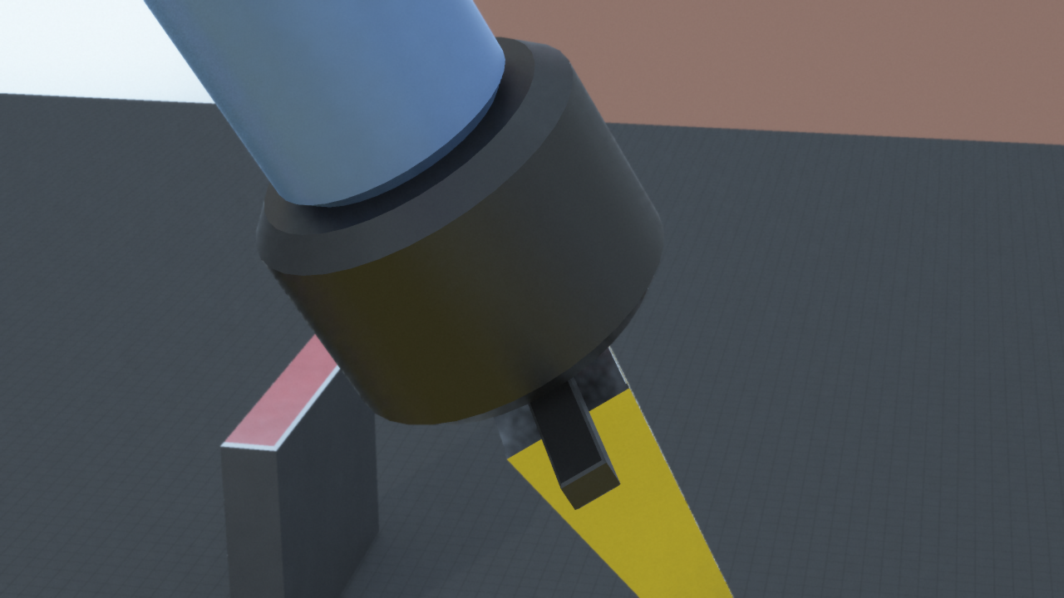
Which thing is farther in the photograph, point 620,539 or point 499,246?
point 620,539

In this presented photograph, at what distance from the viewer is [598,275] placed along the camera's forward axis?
0.34m

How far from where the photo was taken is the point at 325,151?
0.32 metres

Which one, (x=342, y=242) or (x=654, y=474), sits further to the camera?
(x=654, y=474)

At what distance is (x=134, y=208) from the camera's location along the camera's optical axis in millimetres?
4282

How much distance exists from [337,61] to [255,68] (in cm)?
1.3

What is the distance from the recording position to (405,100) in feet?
1.05

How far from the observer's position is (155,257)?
3981 mm

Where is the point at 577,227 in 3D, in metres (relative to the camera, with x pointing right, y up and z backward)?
(0.008, 0.012, -0.333)

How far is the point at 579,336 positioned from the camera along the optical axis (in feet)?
1.11

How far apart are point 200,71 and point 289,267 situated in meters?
0.04

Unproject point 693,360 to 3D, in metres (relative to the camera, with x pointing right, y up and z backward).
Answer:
(0.281, -0.106, -3.455)

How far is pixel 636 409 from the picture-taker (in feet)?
1.14

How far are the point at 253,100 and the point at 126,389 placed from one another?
309.7 cm

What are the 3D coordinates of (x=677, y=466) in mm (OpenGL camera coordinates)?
(224, -257, -3052)

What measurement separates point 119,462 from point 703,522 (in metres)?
0.91

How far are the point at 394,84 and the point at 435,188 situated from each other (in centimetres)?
1.8

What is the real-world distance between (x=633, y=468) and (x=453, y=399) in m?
0.04

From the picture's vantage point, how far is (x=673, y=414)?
323.5 cm

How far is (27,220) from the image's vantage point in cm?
420.6
